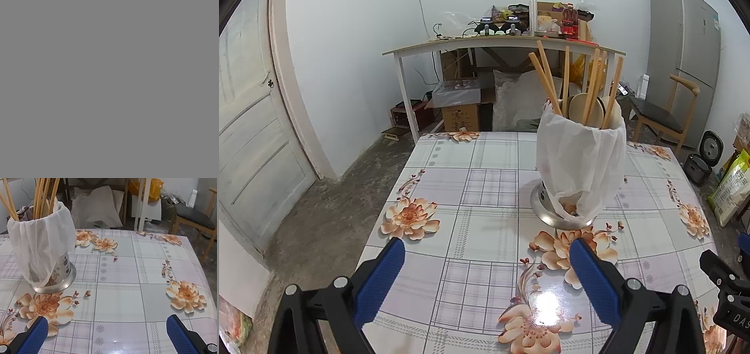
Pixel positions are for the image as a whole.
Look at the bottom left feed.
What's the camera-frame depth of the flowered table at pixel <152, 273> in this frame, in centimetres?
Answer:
36.1
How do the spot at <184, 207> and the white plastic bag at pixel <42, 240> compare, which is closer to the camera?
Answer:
white plastic bag at pixel <42, 240>
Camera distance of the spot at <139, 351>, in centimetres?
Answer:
21.2
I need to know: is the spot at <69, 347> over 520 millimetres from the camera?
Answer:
No
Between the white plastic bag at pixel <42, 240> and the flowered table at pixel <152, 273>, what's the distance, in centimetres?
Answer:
26.8
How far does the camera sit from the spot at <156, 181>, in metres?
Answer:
1.553
